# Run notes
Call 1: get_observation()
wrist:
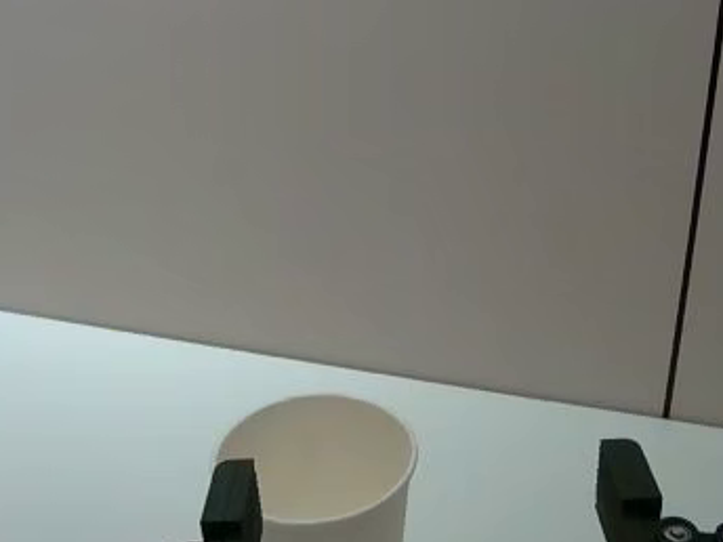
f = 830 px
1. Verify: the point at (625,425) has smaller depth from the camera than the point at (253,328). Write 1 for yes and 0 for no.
1
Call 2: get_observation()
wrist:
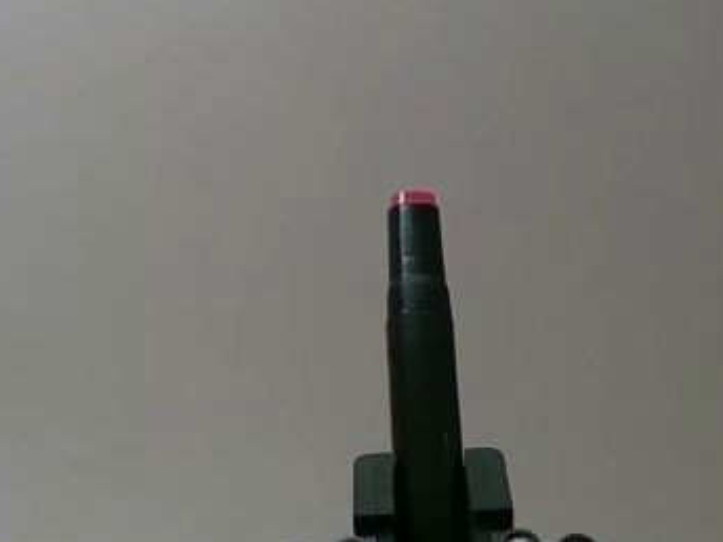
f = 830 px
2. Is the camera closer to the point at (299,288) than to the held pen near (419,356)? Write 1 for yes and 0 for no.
0
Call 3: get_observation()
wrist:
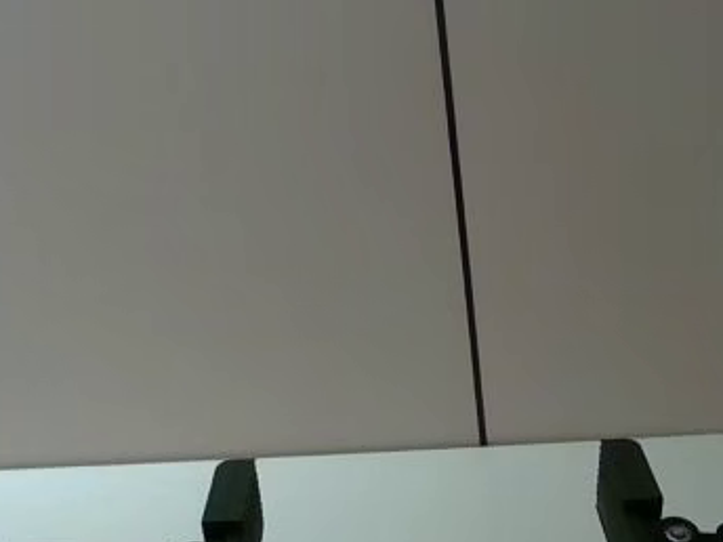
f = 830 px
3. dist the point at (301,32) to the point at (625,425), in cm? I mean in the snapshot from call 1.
34.2
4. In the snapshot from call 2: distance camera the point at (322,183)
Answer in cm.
47.1
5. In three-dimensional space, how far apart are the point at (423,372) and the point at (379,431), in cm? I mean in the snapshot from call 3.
5.4
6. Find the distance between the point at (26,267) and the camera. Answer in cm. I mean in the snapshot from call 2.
56.5
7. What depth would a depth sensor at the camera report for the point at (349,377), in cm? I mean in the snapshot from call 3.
51.0
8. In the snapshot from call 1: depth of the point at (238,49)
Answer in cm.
55.5
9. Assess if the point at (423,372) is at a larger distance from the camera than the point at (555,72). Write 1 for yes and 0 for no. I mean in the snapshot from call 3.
1
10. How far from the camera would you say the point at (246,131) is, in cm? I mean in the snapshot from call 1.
58.2
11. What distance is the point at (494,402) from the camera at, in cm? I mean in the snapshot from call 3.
50.5
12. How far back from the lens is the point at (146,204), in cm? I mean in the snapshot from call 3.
47.1
